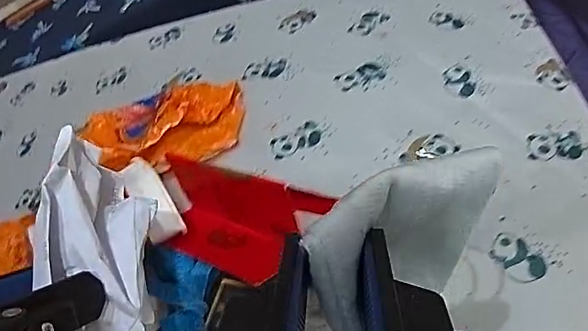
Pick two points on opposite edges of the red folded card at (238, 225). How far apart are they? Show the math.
Physical span ~ 5.5 cm
Opposite edges: (225, 274), (253, 175)
Apparent span = sqrt((253 - 225)**2 + (274 - 175)**2) = 103 px
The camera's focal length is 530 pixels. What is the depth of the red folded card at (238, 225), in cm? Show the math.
Depth = focal length * physical span / apparent span = 530 * 5.5 / 103 = 28.3 cm
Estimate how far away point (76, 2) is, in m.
0.72
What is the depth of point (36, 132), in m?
0.44
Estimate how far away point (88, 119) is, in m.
0.43
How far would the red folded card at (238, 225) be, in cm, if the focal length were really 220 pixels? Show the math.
Depth = focal length * physical span / apparent span = 220 * 5.5 / 103 = 11.7 cm
